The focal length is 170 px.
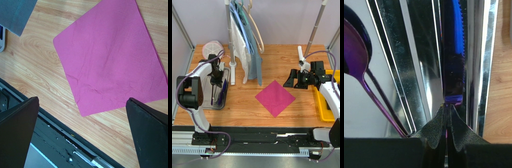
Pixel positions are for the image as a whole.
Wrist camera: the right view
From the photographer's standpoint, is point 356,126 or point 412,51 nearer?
point 412,51

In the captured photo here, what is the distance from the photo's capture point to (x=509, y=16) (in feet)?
0.41

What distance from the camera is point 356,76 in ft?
0.46

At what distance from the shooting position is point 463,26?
126 mm

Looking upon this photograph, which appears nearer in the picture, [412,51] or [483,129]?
[412,51]

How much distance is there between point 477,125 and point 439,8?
0.14 meters

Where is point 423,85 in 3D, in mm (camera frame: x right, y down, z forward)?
(-4, 2, 168)

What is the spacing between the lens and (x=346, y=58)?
129mm

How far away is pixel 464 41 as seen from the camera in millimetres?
132

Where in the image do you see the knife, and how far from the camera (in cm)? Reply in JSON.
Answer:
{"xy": [453, 50], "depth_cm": 12.9}

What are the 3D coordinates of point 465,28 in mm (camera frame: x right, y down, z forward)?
(29, -43, 128)

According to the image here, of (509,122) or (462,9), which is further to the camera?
(509,122)

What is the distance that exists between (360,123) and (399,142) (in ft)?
0.61

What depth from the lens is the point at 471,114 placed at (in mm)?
187

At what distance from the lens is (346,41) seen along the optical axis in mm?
123

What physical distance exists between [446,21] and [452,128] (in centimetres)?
7.7

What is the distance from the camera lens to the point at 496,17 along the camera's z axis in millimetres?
115
